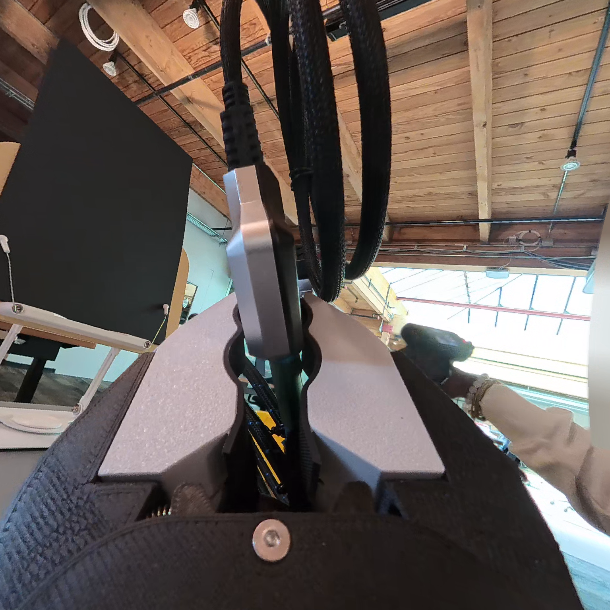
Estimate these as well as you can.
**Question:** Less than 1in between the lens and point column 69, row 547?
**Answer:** no

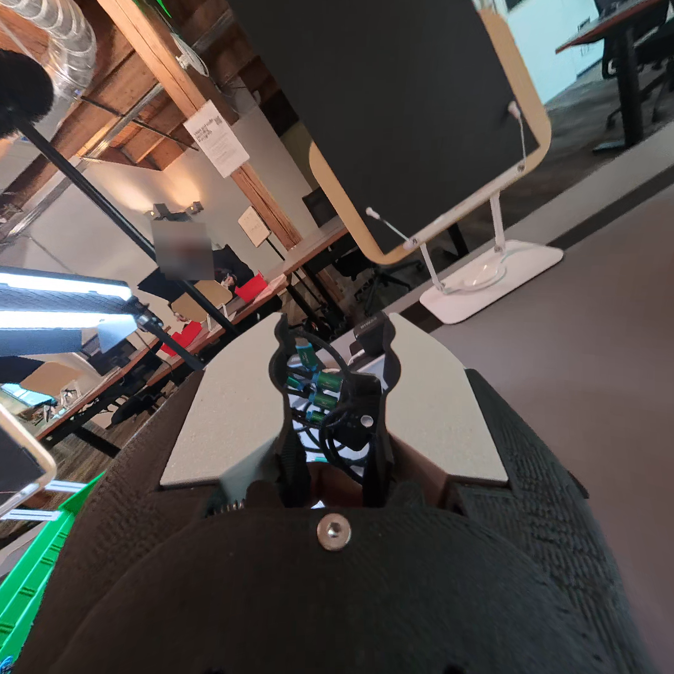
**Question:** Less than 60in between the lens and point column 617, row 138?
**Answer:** no

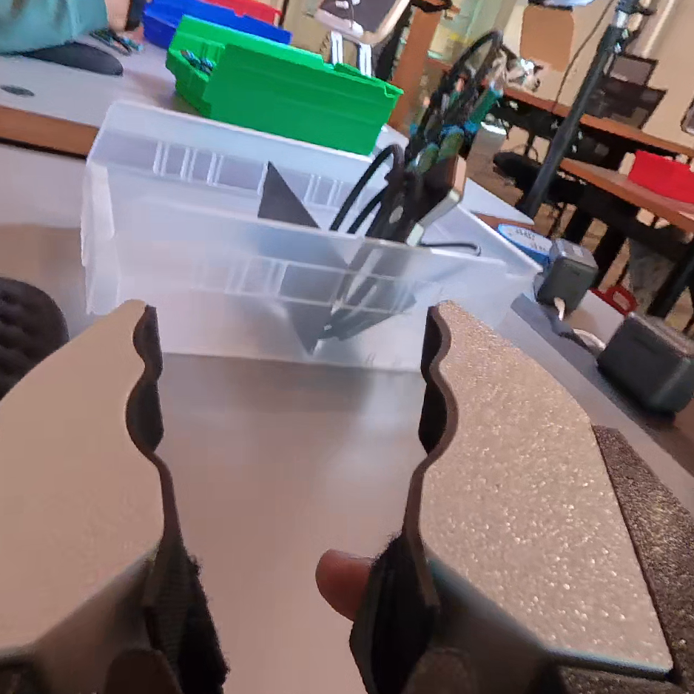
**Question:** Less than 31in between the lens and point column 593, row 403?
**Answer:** yes

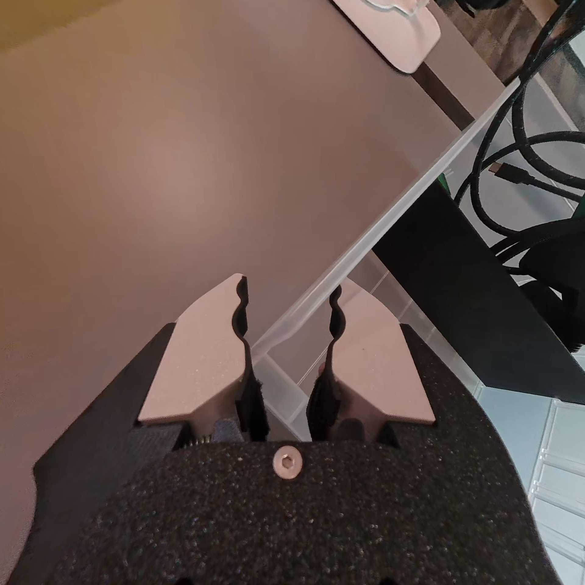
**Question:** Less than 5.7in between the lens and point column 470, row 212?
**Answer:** no

